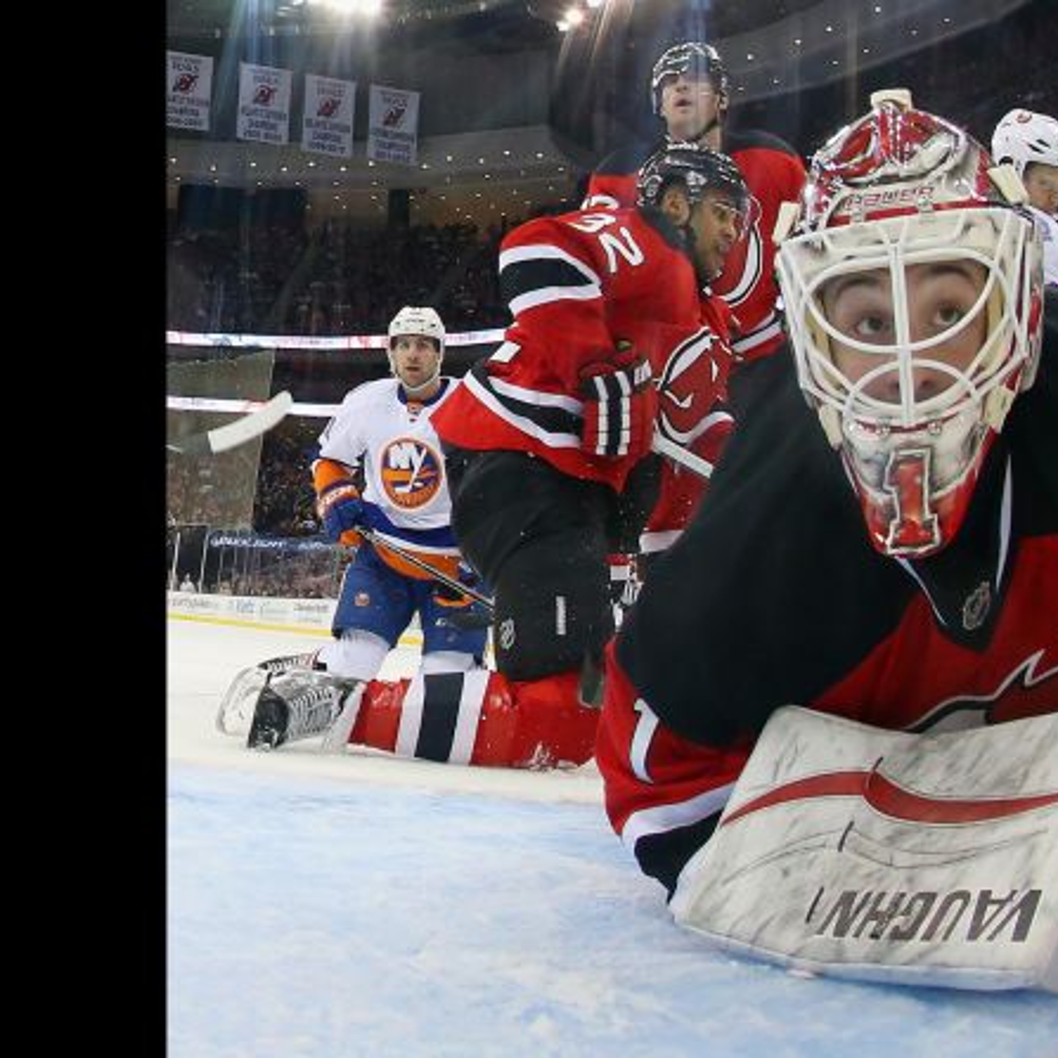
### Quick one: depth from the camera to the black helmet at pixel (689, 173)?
448 cm

